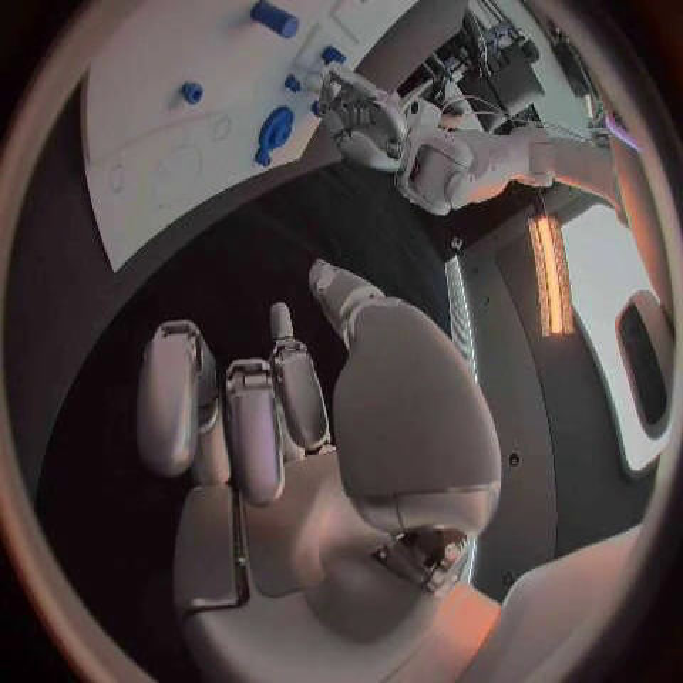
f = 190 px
### depth of pixel (187,168)
Measure in inches. Roughly is fine.
The depth is 5 inches.

